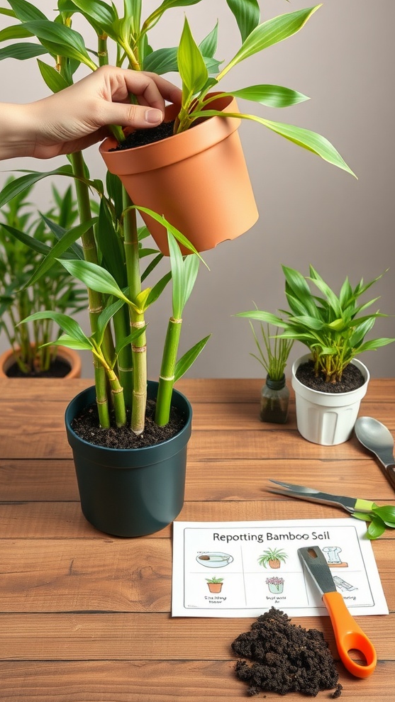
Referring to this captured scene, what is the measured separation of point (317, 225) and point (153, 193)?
1266mm

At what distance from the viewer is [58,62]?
2.94ft

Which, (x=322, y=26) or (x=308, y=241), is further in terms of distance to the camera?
(x=308, y=241)

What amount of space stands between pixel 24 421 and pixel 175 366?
1.42 ft

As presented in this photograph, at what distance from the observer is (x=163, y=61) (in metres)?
0.86

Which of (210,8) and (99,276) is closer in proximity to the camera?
(99,276)

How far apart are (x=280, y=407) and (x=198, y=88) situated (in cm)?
66

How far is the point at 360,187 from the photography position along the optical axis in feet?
6.25

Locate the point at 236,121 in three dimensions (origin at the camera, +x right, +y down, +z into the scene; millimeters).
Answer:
(47, -274, 785)

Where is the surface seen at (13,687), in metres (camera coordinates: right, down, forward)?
(-0.22, 0.40, 0.78)

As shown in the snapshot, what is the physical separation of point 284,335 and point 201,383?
0.30 m

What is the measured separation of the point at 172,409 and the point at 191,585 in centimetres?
27

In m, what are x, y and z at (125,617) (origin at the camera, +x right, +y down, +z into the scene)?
(-0.09, 0.35, 0.87)

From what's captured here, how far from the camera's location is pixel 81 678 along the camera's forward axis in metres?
0.79

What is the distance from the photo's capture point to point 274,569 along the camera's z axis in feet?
3.08

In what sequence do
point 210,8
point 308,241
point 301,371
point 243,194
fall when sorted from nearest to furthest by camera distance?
1. point 243,194
2. point 301,371
3. point 210,8
4. point 308,241

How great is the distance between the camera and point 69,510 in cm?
105

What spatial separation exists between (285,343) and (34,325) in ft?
2.78

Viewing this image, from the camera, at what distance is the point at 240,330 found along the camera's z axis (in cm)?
212

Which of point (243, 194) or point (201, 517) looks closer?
point (243, 194)

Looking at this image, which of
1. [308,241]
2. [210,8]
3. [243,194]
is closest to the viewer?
[243,194]

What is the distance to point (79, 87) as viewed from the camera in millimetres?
795

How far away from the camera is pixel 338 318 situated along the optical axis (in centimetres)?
114
